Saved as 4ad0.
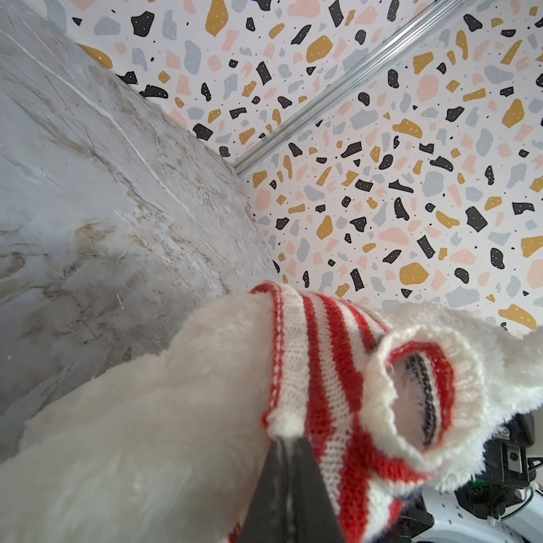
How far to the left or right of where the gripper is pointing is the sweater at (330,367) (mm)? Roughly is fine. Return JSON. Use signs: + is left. {"left_mm": -15}
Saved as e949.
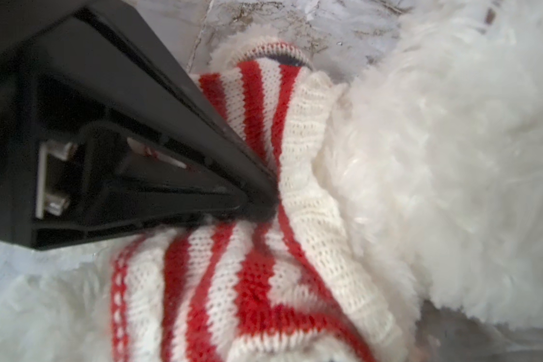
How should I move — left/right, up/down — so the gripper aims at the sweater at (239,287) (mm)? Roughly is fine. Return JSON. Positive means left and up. {"left_mm": 14, "up_mm": 21}
